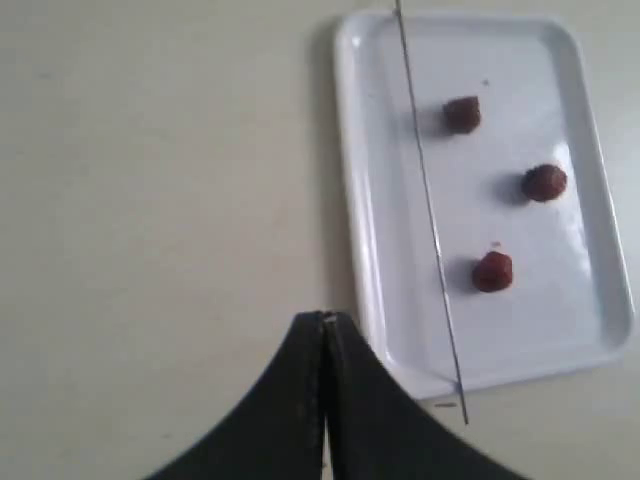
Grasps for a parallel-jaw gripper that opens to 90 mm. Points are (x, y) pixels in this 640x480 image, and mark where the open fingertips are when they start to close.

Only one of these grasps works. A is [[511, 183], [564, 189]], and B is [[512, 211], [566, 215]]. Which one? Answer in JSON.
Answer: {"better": "A", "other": "slips"}

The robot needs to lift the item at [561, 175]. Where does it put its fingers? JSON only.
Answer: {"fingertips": [[503, 182], [572, 191]]}

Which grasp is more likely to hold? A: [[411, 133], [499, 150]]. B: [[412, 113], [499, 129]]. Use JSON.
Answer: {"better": "B", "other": "slips"}

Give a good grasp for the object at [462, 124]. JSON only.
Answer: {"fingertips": [[444, 81], [469, 160]]}

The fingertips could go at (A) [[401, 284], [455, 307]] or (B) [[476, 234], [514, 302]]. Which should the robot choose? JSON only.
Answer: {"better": "B", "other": "misses"}

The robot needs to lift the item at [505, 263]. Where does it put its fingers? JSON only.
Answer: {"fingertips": [[459, 264], [515, 281]]}

